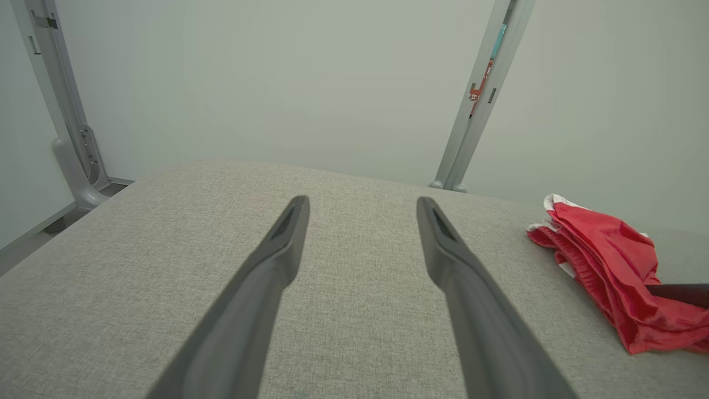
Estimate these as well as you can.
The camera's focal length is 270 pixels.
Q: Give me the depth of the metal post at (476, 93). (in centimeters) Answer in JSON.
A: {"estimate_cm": 63.5}
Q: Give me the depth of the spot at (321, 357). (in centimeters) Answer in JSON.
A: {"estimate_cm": 18.2}
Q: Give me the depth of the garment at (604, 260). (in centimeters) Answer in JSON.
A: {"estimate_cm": 24.2}
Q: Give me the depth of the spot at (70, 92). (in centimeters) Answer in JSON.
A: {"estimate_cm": 66.9}
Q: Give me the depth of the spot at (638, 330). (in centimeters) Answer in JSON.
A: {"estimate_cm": 21.1}
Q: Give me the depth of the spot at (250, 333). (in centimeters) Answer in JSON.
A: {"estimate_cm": 6.1}
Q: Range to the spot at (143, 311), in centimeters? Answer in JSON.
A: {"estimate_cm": 19.2}
